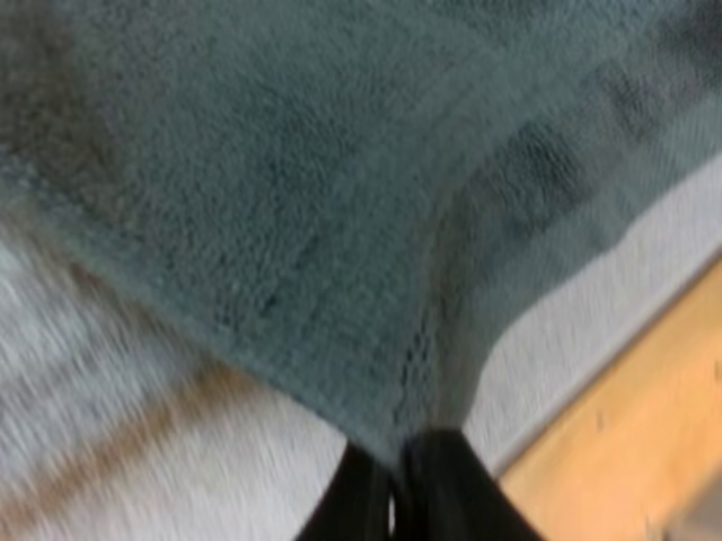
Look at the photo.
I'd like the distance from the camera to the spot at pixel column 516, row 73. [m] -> 0.150
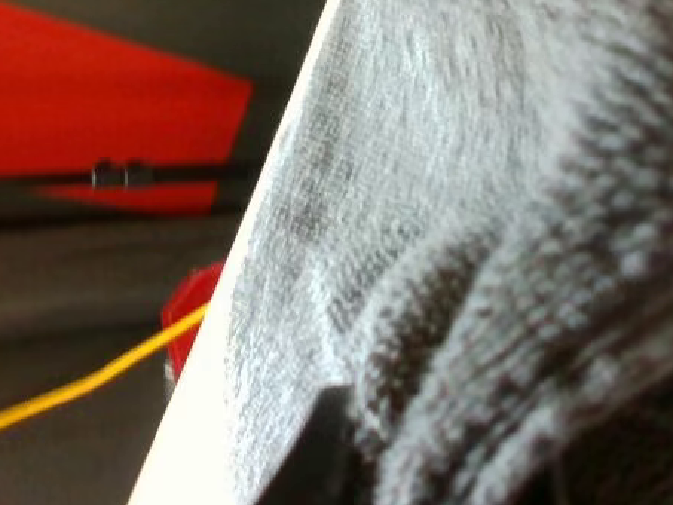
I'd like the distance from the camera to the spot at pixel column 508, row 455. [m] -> 0.086
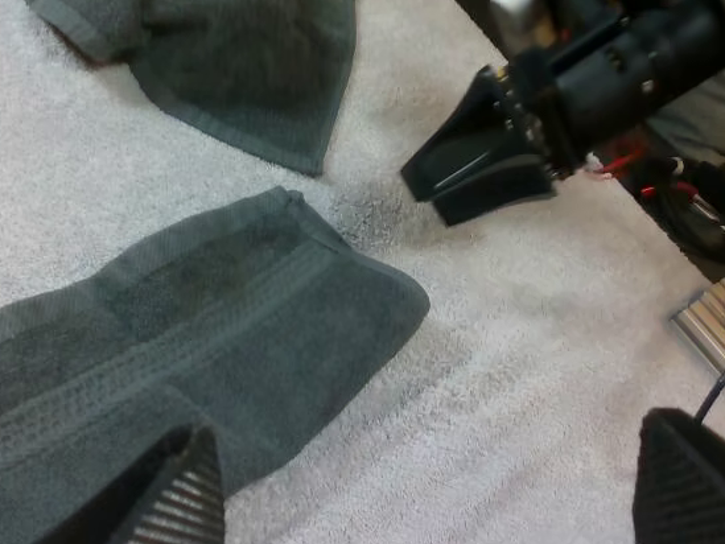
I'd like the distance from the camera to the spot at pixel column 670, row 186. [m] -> 1.154
